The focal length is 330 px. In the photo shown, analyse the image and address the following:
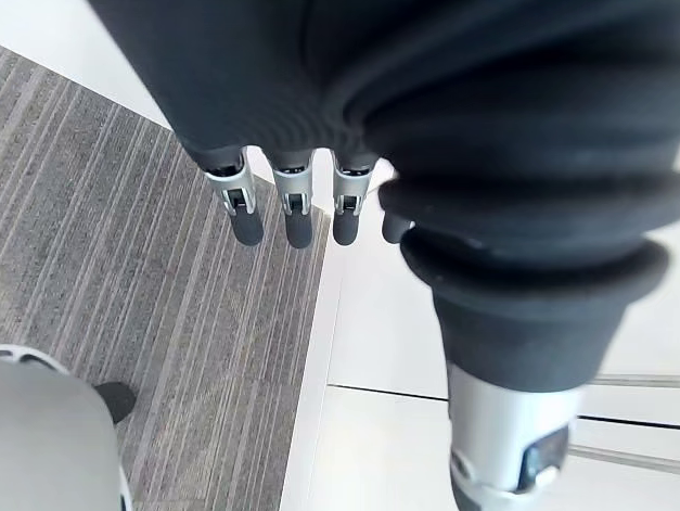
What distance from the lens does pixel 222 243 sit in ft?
2.10

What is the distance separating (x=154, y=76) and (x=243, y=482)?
676mm

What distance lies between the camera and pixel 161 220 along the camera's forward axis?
0.59 m

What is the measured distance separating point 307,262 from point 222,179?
0.61m

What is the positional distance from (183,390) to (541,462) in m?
0.61

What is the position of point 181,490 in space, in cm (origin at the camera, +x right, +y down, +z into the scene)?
(-25.2, 37.5, 51.9)

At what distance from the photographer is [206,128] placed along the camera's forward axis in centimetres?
8.4

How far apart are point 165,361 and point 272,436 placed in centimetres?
24.1

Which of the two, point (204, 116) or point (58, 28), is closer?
point (204, 116)

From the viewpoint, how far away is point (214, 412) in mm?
574

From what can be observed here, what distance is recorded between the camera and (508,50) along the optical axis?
0.04 meters

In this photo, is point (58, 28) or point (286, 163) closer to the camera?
point (286, 163)

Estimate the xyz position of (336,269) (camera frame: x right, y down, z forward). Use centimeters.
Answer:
(-0.6, 3.0, 70.4)

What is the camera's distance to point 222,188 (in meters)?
0.13

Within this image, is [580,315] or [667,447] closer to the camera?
[580,315]

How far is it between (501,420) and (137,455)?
2.034ft

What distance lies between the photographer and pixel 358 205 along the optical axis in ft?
0.54

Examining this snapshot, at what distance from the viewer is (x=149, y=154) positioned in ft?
1.98

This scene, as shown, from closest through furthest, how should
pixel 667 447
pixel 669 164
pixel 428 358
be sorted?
pixel 669 164, pixel 667 447, pixel 428 358

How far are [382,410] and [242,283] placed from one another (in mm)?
350

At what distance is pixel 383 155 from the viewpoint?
0.226 ft

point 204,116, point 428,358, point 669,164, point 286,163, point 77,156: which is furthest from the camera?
point 77,156

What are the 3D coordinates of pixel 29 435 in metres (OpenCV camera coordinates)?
(-0.101, 0.059, 0.107)
